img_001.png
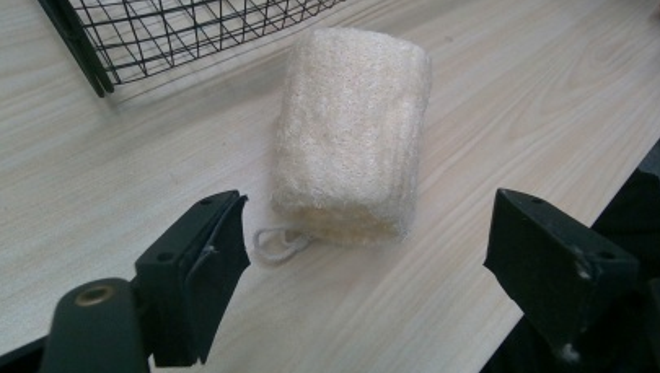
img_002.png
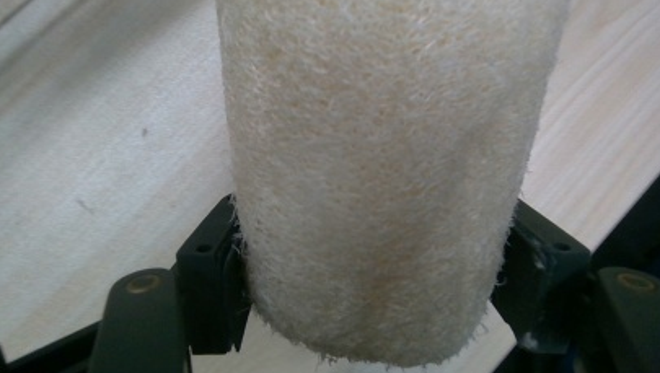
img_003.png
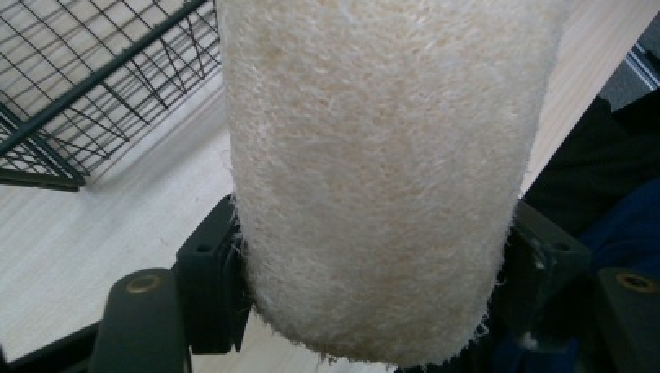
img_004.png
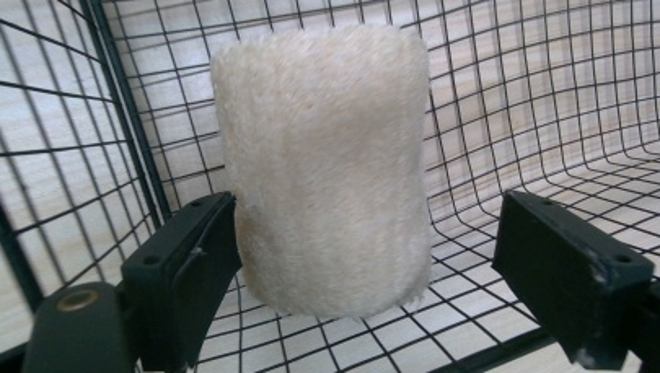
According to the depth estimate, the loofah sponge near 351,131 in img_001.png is 5 inches from the camera.
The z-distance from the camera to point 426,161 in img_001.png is 8 inches.
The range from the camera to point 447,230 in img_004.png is 7 inches.
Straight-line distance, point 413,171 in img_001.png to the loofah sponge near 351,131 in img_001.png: 1 inch.
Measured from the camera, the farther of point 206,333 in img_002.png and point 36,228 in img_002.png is point 36,228 in img_002.png.
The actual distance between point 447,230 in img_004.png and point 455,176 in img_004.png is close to 1 inch.
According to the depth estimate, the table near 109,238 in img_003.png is 7 inches from the camera.
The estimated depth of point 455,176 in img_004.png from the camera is 7 inches.
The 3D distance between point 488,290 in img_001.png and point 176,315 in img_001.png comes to 6 inches.
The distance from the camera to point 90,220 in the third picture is 7 inches.
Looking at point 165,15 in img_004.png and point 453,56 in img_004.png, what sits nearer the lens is point 165,15 in img_004.png.
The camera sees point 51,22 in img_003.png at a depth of 7 inches.
